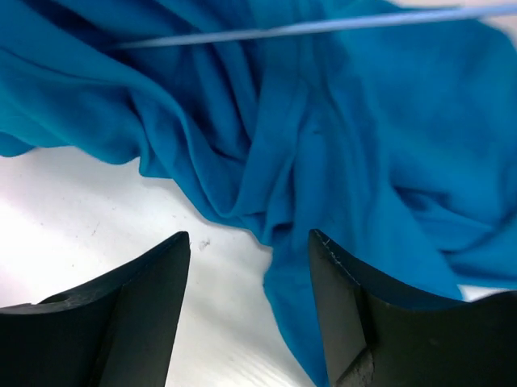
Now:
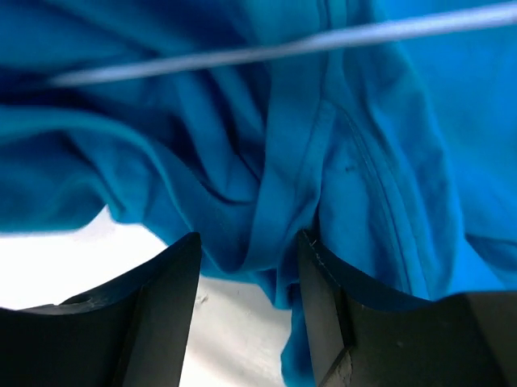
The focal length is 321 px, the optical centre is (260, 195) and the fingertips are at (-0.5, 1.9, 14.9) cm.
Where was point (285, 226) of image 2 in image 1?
[270, 179]
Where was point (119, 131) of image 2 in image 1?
[161, 95]
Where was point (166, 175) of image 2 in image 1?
[189, 136]
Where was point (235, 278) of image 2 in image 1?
[232, 223]
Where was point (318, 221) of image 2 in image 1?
[293, 173]
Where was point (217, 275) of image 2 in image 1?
[217, 220]
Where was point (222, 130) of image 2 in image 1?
[229, 98]
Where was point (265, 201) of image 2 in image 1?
[254, 156]
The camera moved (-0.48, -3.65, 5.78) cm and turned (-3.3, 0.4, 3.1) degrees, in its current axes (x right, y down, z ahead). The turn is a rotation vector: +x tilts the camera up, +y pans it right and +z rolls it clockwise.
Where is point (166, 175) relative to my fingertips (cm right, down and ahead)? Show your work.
In image 1: (189, 136)
Lens distortion: small
Without the rotation = (189, 136) rotated by (3.3, -0.4, -3.1) degrees = (182, 121)
Parallax in y = 121 - 175 = -54 px
Pixels from centre = 121 - 195 = -74 px
Depth = (focal length * move down - pixels from centre * move ahead) / parallax = (321 * (-3.65) - (-74) * 5.78) / (-54) = (-1171.65 - (-427.72)) / (-54) = -743.93 / (-54) = 13.8 cm
Right of the camera = (x - centre x) * depth / focal length = (166 - 260) * 13.8 / 321 = -4.0 cm
Down from the camera = (y - centre y) * depth / focal length = (175 - 195) * 13.8 / 321 = -0.9 cm
From the fingertips = (right, down, depth) - fingertips = (-4.0, -0.9, 13.8) - (-0.5, 1.9, 14.9) = (-3.5, -2.8, -1.1) cm
Between the fingers? no
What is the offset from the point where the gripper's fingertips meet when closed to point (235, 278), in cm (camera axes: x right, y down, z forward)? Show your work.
In image 1: (232, 223)
Lens distortion: small
Without the rotation = (232, 223) rotated by (3.3, -0.4, -3.1) degrees = (231, 206)
Parallax in y = 206 - 278 = -72 px
Pixels from centre = 206 - 195 = 11 px
Depth = (focal length * move down - pixels from centre * move ahead) / parallax = (321 * (-3.65) - 11 * 5.78) / (-72) = (-1171.65 - 63.58) / (-72) = -1235.23 / (-72) = 17.2 cm
Right of the camera = (x - centre x) * depth / focal length = (235 - 260) * 17.2 / 321 = -1.3 cm
Down from the camera = (y - centre y) * depth / focal length = (278 - 195) * 17.2 / 321 = 4.4 cm
From the fingertips = (right, down, depth) - fingertips = (-1.3, 4.4, 17.2) - (-0.5, 1.9, 14.9) = (-0.8, 2.5, 2.3) cm
Between the fingers? no
